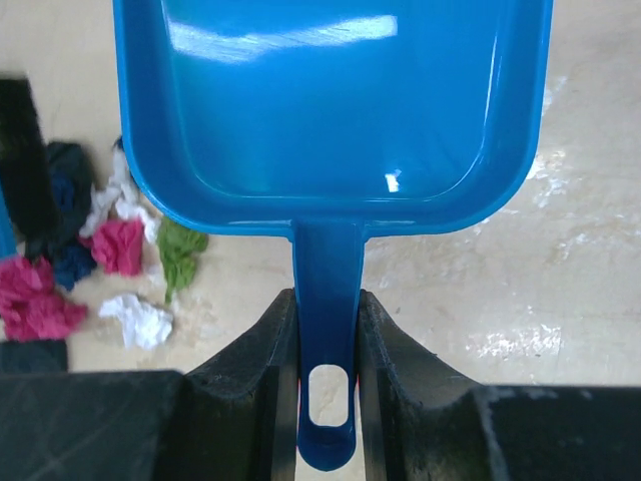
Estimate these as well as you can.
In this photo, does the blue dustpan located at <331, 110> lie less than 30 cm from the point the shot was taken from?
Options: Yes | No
Yes
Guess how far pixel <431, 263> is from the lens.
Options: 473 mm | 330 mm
330 mm
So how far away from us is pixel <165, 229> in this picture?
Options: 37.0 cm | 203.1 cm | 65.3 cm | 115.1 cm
37.0 cm
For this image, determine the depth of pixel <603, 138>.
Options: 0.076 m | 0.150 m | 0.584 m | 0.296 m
0.296 m
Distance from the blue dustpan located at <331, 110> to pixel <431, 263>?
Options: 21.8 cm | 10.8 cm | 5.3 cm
21.8 cm
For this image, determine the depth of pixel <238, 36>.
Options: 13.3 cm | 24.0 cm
13.3 cm
